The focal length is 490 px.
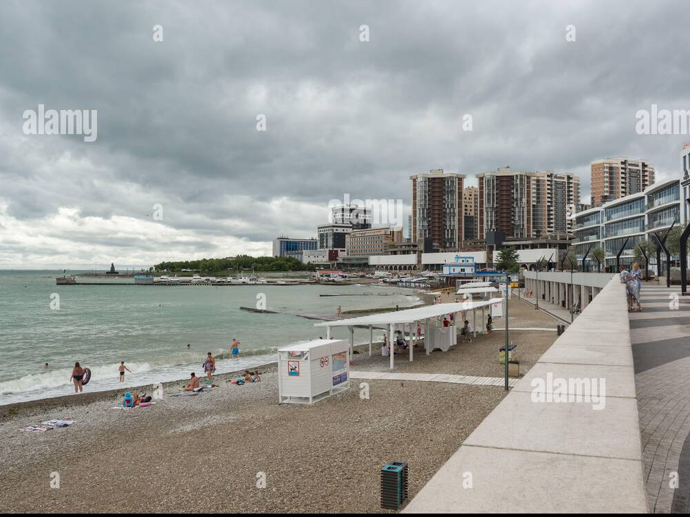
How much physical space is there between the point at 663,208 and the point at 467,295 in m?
38.0

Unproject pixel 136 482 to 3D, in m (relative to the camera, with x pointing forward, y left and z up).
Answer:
(11.30, 4.64, -5.01)

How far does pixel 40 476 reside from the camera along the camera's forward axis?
12835 millimetres

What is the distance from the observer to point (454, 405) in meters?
14.9

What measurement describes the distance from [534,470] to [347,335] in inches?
1599

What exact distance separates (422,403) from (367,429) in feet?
8.94

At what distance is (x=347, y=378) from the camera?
62.4ft

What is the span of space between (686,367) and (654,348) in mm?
2125

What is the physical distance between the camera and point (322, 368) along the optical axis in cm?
1753

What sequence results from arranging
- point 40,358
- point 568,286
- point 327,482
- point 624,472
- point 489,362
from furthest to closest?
point 568,286 → point 40,358 → point 489,362 → point 327,482 → point 624,472

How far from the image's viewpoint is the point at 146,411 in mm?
19361

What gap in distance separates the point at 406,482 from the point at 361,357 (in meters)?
18.8

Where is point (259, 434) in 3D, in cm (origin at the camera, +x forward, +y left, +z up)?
(1403, 239, -495)

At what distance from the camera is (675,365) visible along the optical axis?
9740 mm

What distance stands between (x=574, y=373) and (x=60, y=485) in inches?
461

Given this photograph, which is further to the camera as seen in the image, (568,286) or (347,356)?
(568,286)

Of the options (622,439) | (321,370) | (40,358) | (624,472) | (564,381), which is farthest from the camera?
(40,358)

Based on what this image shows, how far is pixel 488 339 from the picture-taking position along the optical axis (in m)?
30.1

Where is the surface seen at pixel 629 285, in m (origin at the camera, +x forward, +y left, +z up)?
(19.79, -11.75, -1.12)

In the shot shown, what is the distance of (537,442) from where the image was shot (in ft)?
13.3

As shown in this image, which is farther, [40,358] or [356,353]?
[40,358]

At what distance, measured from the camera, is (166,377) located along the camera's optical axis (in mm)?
27942

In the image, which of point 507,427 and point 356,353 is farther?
point 356,353
